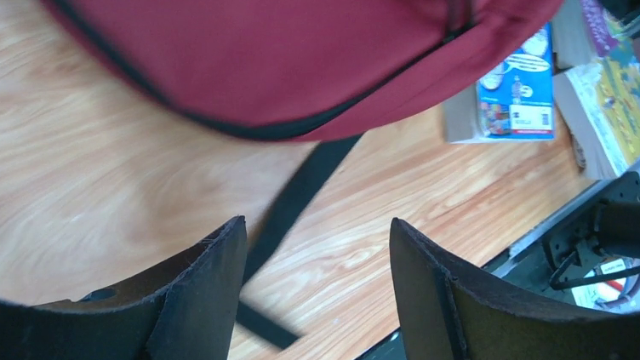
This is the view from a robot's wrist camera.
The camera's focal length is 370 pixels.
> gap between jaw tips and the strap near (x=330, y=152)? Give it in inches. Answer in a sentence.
The distance separating the strap near (x=330, y=152) from the fingertips is 5.6 inches.
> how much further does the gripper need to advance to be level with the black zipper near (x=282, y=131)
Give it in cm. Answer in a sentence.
Moving straight along its axis, the tool tip reaches the level of the black zipper near (x=282, y=131) after 10.0 centimetres.
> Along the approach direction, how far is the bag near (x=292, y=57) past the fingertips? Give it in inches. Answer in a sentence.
The remaining forward travel before the fingers are even with the bag near (x=292, y=57) is 5.3 inches.
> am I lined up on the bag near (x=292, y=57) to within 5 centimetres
yes
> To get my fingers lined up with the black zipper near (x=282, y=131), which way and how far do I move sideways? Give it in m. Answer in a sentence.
For the fingers to line up with the black zipper near (x=282, y=131), the hand should shift 0.024 metres to the left.
